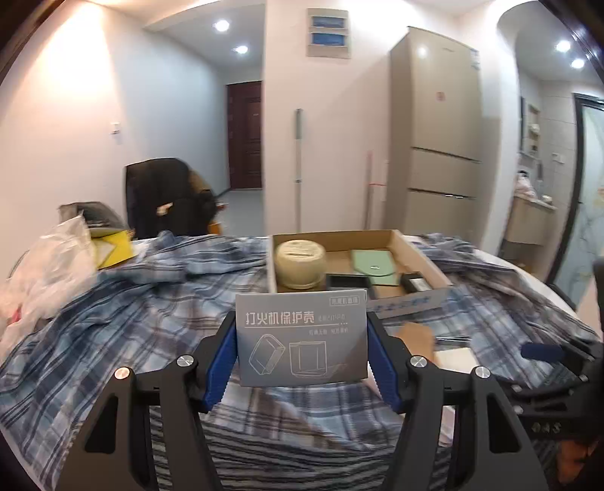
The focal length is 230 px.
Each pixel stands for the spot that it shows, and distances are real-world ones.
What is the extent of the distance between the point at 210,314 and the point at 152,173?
138.3cm

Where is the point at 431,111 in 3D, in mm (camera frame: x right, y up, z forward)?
(744, 820, 989)

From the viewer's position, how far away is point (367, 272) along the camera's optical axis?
36.4cm

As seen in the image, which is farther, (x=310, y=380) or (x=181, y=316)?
(x=181, y=316)

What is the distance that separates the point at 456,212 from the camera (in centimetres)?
125.8

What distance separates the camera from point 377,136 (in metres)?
1.512

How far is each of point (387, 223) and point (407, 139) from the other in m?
0.671

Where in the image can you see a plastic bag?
(49, 272)

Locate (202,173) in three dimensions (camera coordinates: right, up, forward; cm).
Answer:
(-151.5, 124.3, 316.0)

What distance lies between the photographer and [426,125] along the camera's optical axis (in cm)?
103.5

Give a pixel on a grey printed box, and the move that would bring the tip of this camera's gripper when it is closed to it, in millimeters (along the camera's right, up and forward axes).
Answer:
[302,321], offset (1, 4, -26)

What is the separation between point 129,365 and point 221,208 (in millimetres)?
3273

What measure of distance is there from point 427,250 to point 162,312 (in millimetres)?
462

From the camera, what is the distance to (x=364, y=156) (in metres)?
1.591

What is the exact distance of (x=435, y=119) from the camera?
1.007 m

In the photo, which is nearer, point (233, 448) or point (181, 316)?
point (233, 448)

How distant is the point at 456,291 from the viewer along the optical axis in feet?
1.049

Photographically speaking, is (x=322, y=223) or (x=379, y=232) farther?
(x=322, y=223)

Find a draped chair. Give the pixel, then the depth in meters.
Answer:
[159, 196], 1.253 meters

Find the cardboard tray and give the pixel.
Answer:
[332, 236]

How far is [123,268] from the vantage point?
268 mm
